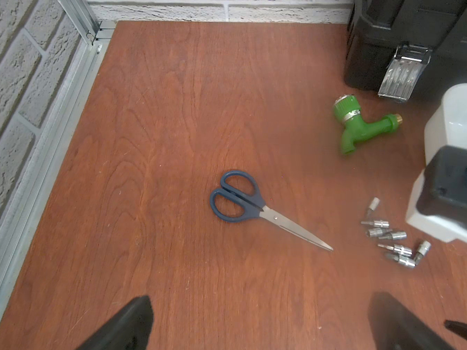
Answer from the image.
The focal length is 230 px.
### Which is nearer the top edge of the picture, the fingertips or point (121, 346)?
the fingertips

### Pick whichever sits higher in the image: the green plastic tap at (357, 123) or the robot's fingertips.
the green plastic tap at (357, 123)

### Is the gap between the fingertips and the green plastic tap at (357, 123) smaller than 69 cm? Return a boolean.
true

